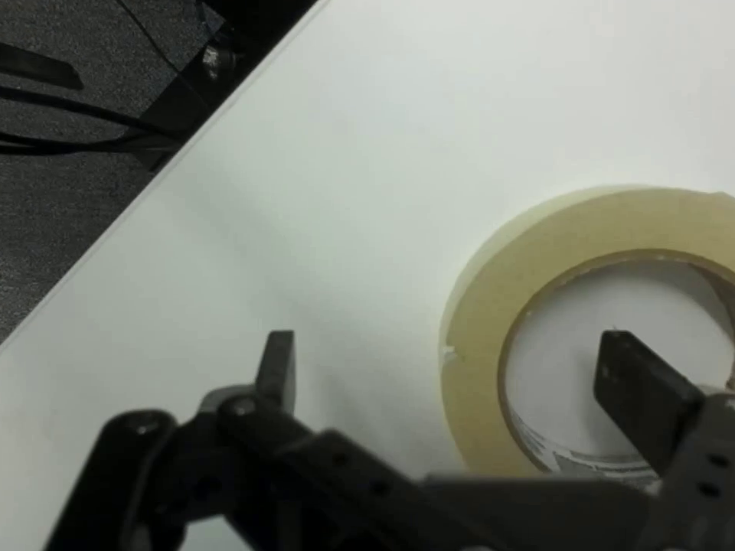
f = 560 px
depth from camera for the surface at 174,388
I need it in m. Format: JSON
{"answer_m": 0.223}
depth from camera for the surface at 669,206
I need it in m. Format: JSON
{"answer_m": 0.164}
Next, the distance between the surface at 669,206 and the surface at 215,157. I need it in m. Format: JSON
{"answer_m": 0.148}
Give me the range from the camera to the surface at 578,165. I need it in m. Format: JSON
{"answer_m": 0.193}
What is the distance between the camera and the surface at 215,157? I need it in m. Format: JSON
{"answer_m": 0.203}
